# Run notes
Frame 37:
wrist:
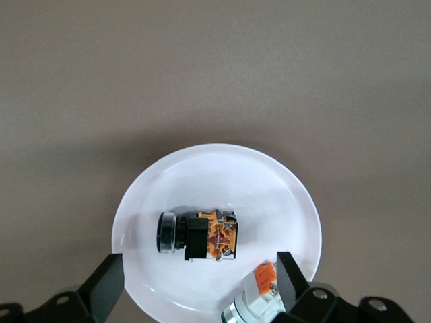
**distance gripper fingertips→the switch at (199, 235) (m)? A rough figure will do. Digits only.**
0.05

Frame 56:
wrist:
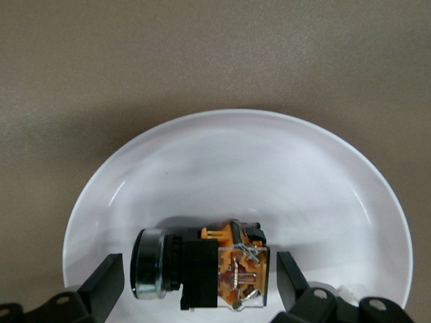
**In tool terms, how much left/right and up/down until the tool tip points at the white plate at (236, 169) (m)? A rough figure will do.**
right 0.02 / up 0.06

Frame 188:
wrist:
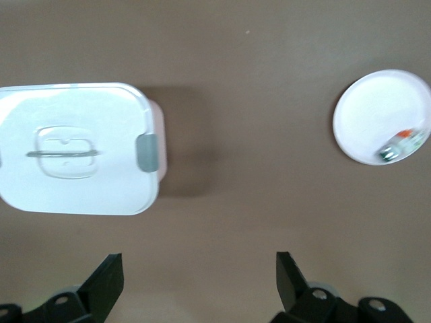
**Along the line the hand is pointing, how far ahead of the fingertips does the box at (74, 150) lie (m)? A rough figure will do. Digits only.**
0.32

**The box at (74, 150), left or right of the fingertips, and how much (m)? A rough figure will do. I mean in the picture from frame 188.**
left 0.24

